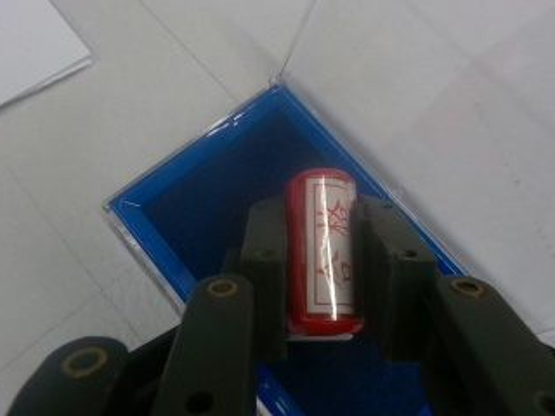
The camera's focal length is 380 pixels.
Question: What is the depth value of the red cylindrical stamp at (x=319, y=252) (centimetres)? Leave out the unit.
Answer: 9.2

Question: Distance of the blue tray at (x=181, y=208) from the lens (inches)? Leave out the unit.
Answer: 5.4

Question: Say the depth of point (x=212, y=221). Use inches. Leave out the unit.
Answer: 5.4

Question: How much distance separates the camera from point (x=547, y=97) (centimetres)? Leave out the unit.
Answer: 17.8

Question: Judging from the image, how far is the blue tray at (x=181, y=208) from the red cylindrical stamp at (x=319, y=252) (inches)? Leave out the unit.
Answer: 2.6

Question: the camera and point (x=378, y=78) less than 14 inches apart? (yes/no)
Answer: Yes

